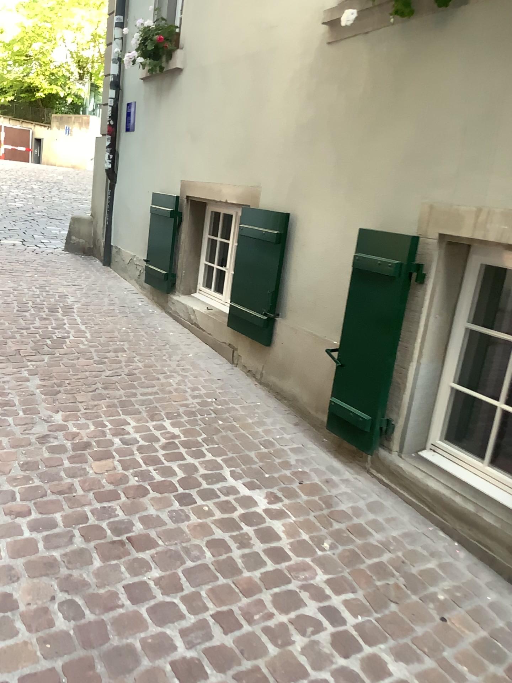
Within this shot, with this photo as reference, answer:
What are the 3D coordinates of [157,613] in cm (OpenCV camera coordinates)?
(-29, 84, 170)

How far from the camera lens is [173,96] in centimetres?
498

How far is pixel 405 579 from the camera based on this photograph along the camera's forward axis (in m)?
2.06

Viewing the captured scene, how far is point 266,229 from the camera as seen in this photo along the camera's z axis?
350 cm

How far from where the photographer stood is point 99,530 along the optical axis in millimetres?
2018

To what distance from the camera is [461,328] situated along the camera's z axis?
8.56 ft

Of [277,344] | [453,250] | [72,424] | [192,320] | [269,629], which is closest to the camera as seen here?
[269,629]

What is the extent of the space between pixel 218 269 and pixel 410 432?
94.6 inches

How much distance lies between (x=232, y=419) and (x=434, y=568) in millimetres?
1349

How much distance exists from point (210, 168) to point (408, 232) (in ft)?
7.26

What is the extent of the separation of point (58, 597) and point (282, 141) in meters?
2.78

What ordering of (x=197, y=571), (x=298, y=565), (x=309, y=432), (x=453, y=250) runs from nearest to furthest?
(x=197, y=571), (x=298, y=565), (x=453, y=250), (x=309, y=432)

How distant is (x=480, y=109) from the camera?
2.23 metres

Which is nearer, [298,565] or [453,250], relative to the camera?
[298,565]

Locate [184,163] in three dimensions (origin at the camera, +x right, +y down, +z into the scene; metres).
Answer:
(-0.60, -1.46, 4.83)

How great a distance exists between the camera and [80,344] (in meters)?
3.88

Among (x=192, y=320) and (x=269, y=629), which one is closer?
(x=269, y=629)

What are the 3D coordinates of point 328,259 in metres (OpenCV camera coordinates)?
(0.40, -0.41, 3.12)

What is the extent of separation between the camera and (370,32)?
9.05 feet

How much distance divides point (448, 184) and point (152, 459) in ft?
5.79

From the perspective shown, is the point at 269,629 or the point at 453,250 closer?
the point at 269,629

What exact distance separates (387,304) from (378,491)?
87 centimetres

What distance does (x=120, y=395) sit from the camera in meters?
3.18
